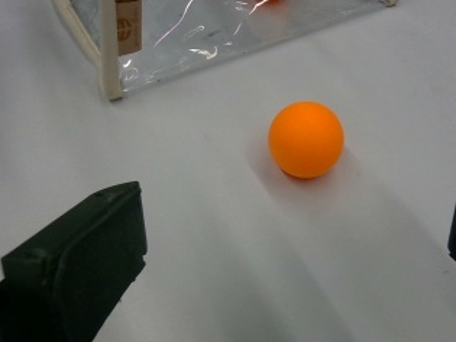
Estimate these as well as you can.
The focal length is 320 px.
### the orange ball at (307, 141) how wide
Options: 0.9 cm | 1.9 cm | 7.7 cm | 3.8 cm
3.8 cm

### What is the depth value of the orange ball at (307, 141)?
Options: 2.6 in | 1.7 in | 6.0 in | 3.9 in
6.0 in

